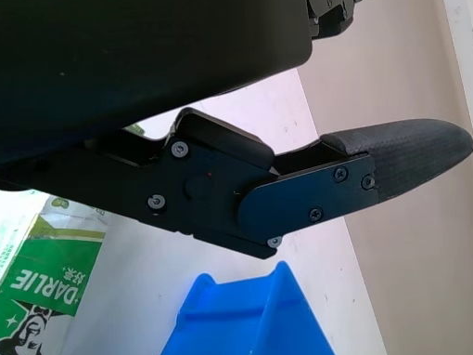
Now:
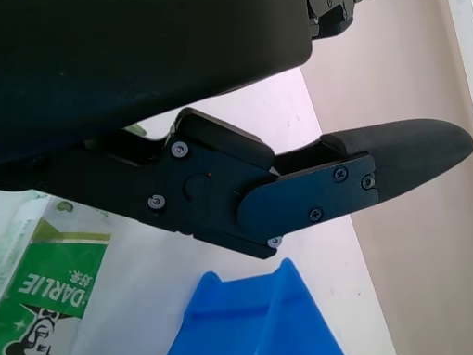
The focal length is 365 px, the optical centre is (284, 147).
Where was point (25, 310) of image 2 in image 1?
[17, 307]
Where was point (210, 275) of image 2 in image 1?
[204, 277]
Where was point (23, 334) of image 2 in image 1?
[14, 330]
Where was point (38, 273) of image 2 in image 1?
[31, 269]
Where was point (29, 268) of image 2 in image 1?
[22, 263]
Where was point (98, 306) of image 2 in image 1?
[91, 305]
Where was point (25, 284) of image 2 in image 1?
[18, 280]
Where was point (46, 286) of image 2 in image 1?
[39, 283]
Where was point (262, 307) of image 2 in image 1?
[257, 309]
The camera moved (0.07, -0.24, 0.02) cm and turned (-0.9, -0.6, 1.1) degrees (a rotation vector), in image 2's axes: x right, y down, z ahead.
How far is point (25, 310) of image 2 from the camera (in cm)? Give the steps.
In image 1: (17, 307)
Lens distortion: small
Corrected for the turn = (17, 307) rotated by (0.9, 0.6, -1.1) degrees = (28, 304)
Parallax in y = 304 − 310 = -6 px, too small to triangulate
Depth by eye ≈ 12.5 cm
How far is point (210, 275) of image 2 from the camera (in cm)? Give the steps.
In image 1: (204, 277)
Lens distortion: small
Corrected for the turn = (204, 277) rotated by (0.9, 0.6, -1.1) degrees = (211, 272)
Parallax in y = 272 − 275 = -3 px, too small to triangulate
Depth by eye ≈ 24.7 cm
